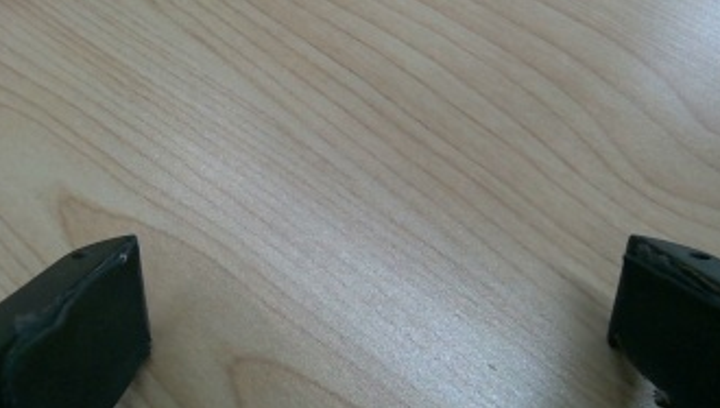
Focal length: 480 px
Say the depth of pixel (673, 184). Close to 4.6 in.
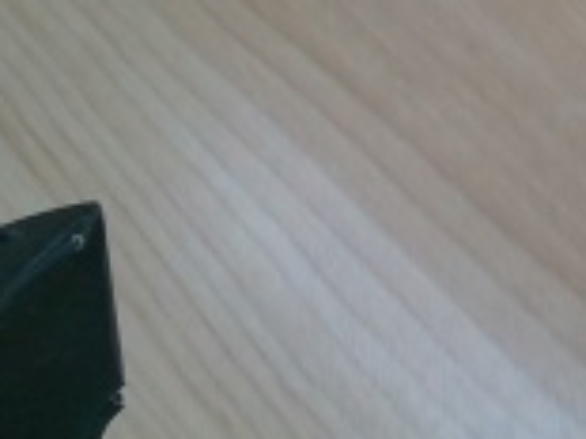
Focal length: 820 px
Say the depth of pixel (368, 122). Close to 8.3 in.
